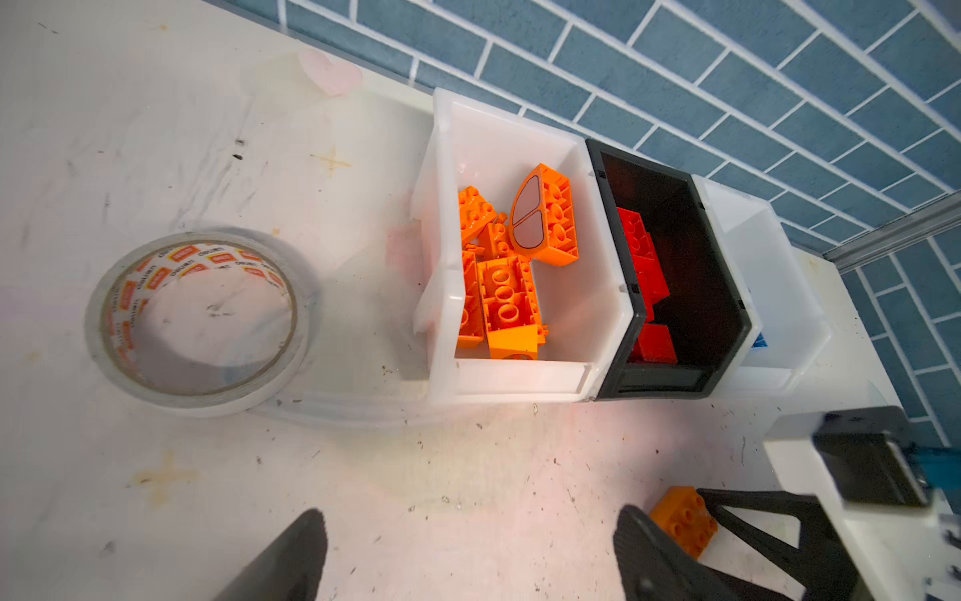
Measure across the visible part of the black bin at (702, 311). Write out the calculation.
Actual size ≈ 18.5 cm
Edges: (665, 166), (676, 397)
Apparent size = √((676 − 665)² + (397 − 166)²) = 231 px
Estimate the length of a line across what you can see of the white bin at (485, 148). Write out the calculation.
Actual size ≈ 18.5 cm
Edges: (518, 117), (524, 401)
Apparent size = √((524 − 518)² + (401 − 117)²) = 284 px
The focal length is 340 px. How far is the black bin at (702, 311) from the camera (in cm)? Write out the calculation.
Depth = focal length × actual size ÷ apparent size = 340 × 18.5 ÷ 231 = 27.2 cm
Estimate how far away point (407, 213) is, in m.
0.273
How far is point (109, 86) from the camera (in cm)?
22.2
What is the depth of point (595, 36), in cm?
32.2
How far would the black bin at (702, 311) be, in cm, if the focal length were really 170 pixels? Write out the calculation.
Depth = focal length × actual size ÷ apparent size = 170 × 18.5 ÷ 231 = 13.6 cm
